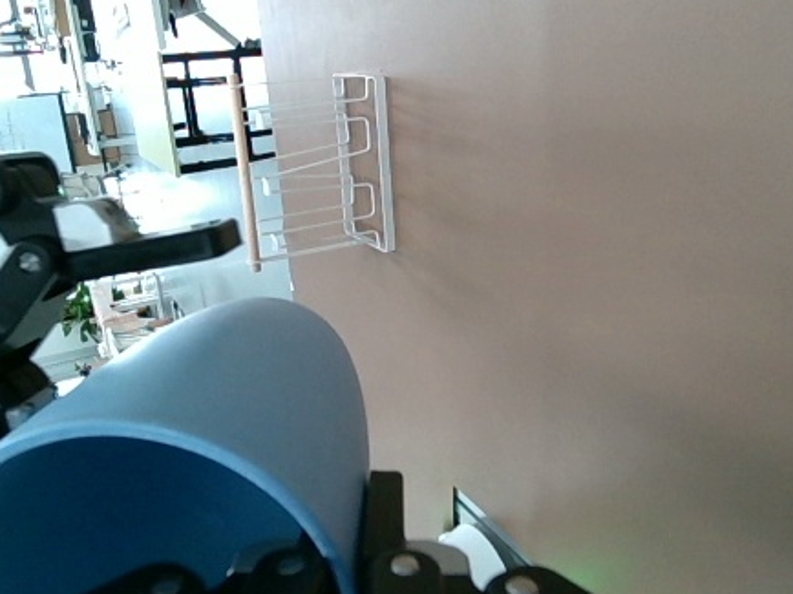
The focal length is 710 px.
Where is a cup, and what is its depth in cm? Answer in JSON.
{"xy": [212, 445], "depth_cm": 11.5}
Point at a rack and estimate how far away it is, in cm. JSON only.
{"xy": [329, 180], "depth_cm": 108.0}
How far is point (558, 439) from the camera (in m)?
0.70
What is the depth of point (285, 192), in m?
1.23
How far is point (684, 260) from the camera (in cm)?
51.5
